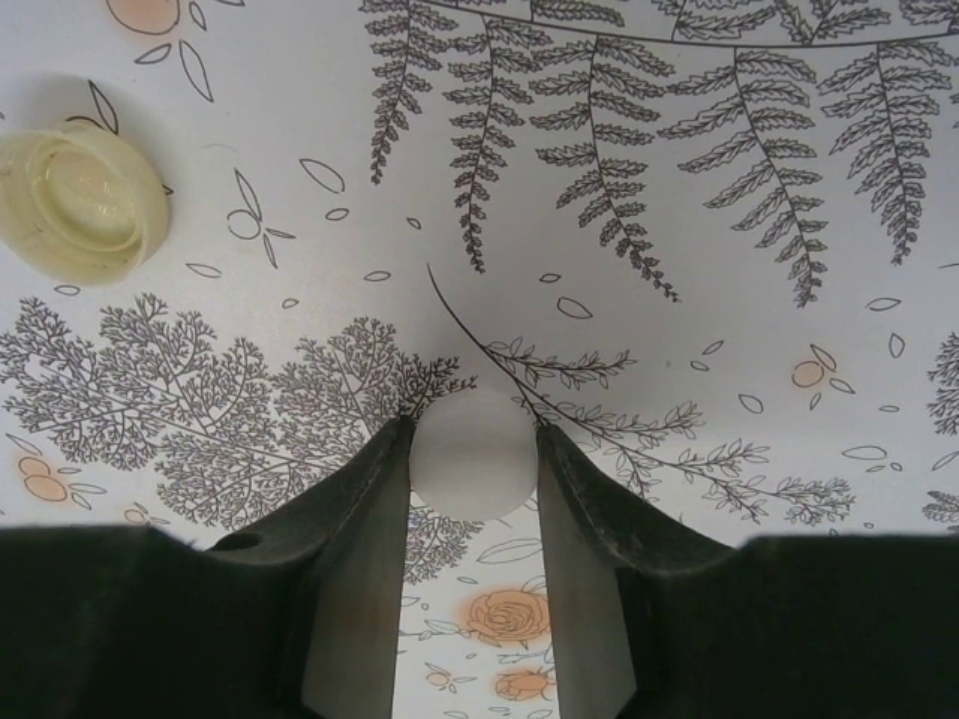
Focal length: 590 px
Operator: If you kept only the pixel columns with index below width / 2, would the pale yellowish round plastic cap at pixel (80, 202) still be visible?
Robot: Yes
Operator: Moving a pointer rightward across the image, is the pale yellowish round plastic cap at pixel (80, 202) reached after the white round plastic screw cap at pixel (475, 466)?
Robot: No
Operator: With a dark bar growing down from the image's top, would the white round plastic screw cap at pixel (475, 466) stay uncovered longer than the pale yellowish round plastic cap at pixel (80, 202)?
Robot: Yes
